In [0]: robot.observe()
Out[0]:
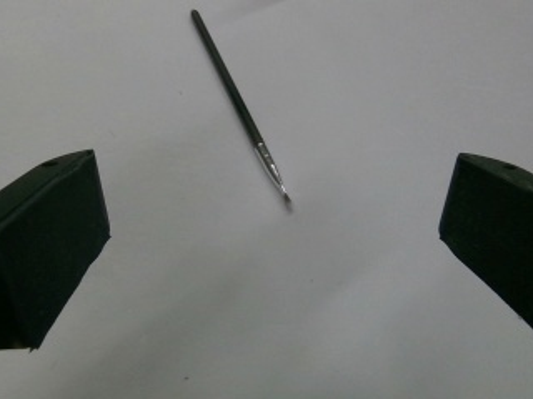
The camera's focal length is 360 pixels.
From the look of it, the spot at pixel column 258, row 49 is 22.6 cm from the camera.
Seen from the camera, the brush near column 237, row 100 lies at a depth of 20.2 cm.
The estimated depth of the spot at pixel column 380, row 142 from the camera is 19.9 cm.
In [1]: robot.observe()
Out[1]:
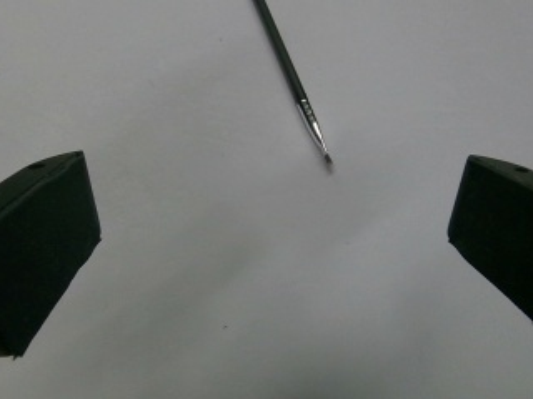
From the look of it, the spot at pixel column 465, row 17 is 20.5 cm from the camera.
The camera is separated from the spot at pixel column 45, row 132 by 16.6 cm.
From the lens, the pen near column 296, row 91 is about 18.2 cm away.
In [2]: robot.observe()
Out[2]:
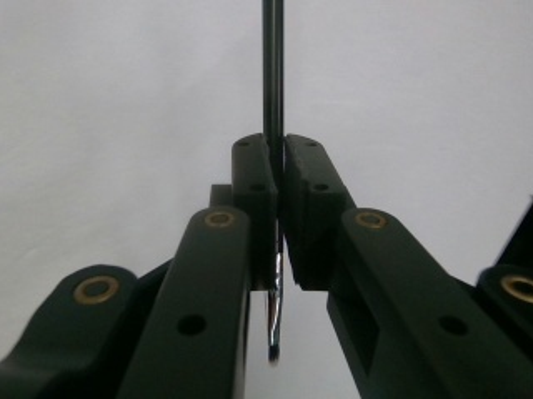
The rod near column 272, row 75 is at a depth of 9.3 cm.
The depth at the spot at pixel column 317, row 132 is 18.0 cm.
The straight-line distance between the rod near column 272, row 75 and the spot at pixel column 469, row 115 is 17.5 cm.
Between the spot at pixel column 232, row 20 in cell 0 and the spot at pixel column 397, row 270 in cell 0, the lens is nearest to the spot at pixel column 397, row 270 in cell 0.
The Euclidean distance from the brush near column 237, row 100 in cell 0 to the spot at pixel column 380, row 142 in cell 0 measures 8.2 cm.
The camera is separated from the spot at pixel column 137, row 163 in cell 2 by 14.8 cm.
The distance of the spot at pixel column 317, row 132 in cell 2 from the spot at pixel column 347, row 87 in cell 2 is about 3.2 cm.
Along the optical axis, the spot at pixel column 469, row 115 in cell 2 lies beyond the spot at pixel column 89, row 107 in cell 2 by 7.7 cm.
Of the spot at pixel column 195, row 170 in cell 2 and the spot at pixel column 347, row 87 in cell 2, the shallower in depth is the spot at pixel column 195, row 170 in cell 2.
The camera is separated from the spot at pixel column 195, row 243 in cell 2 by 6.9 cm.
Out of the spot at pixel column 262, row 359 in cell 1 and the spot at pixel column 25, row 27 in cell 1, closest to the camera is the spot at pixel column 262, row 359 in cell 1.
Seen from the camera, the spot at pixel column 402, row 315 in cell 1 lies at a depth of 15.2 cm.
